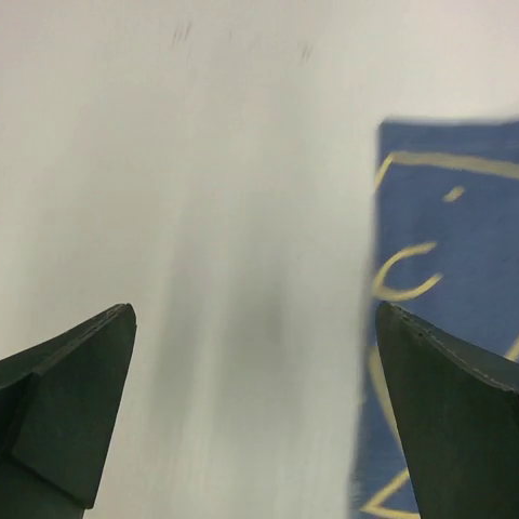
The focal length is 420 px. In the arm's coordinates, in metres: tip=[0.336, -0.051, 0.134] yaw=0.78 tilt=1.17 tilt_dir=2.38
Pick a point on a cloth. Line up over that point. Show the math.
Cloth: pixel (484, 213)
Spot straight below the gripper: (268, 344)
Error right in the image ≈ 0.129 m
Error up in the image ≈ 0.074 m
Image right, in the arm's axes = (cos(yaw), sin(yaw)) = (cos(0.78), sin(0.78)) = (0.711, 0.703)
Image up, in the arm's axes = (-sin(yaw), cos(yaw)) = (-0.703, 0.711)
Move = error right × image right + error up × image up = 0.129 × (0.711, 0.703) + 0.074 × (-0.703, 0.711) = (0.040, 0.143) m
New position = tip + move = (0.336, -0.051) + (0.040, 0.143) = (0.376, 0.092) m
Distance to move = √(0.040² + 0.143²) = 0.148 m
Lined up before the move (within 0.02 m)? 0.148 ≥ 0.02, so no
